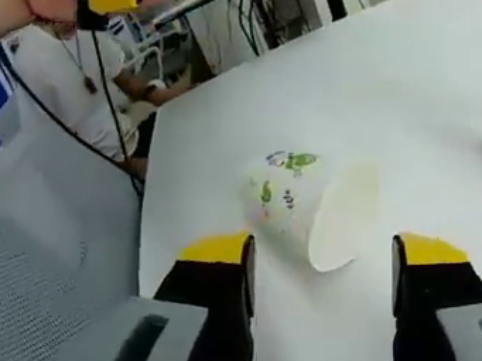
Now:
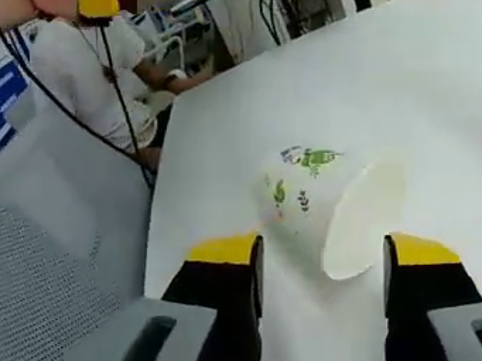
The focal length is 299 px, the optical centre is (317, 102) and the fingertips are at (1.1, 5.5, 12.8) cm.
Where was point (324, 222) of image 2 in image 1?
[308, 220]
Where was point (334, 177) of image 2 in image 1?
[315, 178]
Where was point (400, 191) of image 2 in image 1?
[375, 191]
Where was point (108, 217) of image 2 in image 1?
[95, 225]
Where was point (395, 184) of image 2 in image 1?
[370, 185]
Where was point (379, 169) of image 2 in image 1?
[355, 170]
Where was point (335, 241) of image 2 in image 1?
[319, 237]
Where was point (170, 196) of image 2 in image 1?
[159, 200]
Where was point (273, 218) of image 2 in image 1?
[259, 218]
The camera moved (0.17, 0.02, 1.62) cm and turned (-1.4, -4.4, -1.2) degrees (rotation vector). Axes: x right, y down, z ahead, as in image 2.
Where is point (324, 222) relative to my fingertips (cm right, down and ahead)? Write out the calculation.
In image 1: (308, 220)
Lens distortion: too large to triangulate
Depth by eye ≈ 13.0 cm
Right of the camera ≈ 0.3 cm
Down from the camera ≈ 5.6 cm
From the fingertips = (right, down, depth) - fingertips = (0.3, 5.6, 13.0) - (1.1, 5.5, 12.8) = (-0.8, 0.1, 0.2) cm
Is that point where the fingertips would close? yes
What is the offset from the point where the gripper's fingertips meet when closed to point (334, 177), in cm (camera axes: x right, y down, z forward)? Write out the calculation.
In image 1: (315, 178)
Lens distortion: small
With the camera's turn undone = (315, 178) rotated by (1.4, 4.4, 1.2) degrees = (336, 171)
Parallax in y = 171 - 177 = -6 px, too small to triangulate
Depth by eye ≈ 14.3 cm
Right of the camera = (x - centre x) * depth / focal length = (334 - 317) * 14.3 / 299 = 0.8 cm
Down from the camera = (y - centre y) * depth / focal length = (177 - 102) * 14.3 / 299 = 3.6 cm
From the fingertips = (right, down, depth) - fingertips = (0.8, 3.6, 14.3) - (1.1, 5.5, 12.8) = (-0.3, -1.9, 1.5) cm
Is that point where the fingertips would close? no
